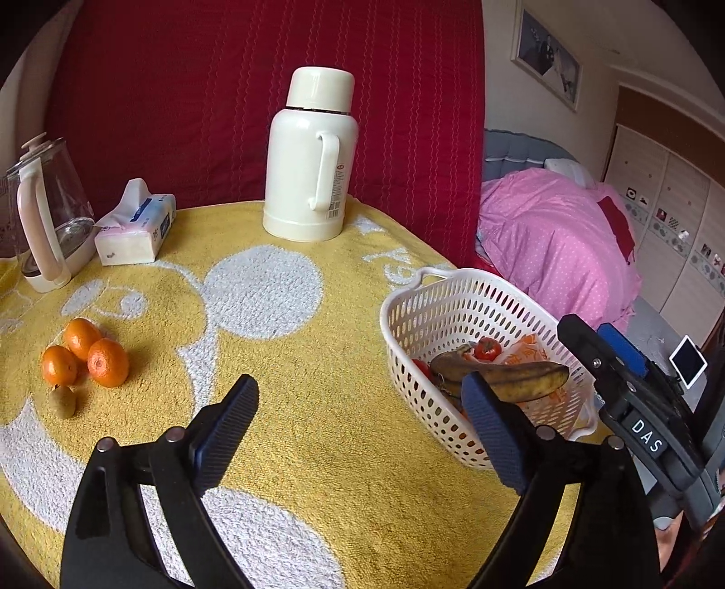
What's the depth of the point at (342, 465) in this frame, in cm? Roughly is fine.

16 centimetres

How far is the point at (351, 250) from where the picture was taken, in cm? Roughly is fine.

38 centimetres

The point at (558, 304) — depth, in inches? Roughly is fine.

34 inches

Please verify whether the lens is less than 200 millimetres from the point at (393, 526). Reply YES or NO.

YES

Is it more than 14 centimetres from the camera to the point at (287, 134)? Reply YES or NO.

YES

